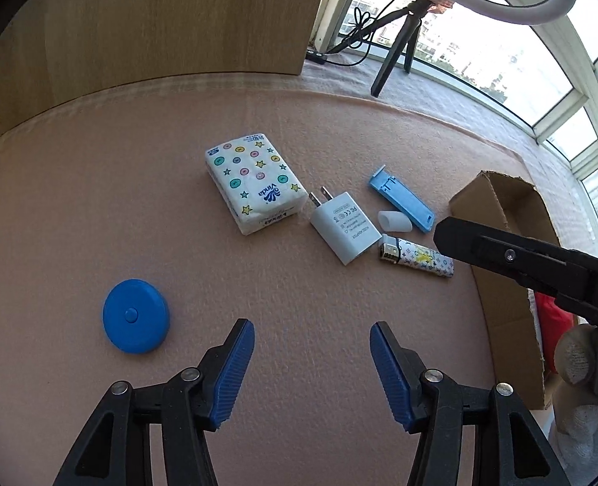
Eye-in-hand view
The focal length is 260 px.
**Question:** Does this frame include the star-printed tissue pack? Return a boolean.
**Answer:** True

**Question:** Give a pixel on the white charger, and its distance along the optical axis in centimeters.
**Answer:** [346, 233], 18.3 cm

**Question:** Give the pixel coordinates of a cardboard box.
**Answer:** [506, 306]

**Question:** Is a blue phone stand in the frame? Return a boolean.
**Answer:** True

**Question:** How much distance separates the camera from the spot at pixel [454, 95]?
**Answer:** About 44.3 cm

**Question:** How much more depth does the spot at pixel [434, 340] have than the spot at pixel [422, 405]?
**Answer:** About 12.8 cm

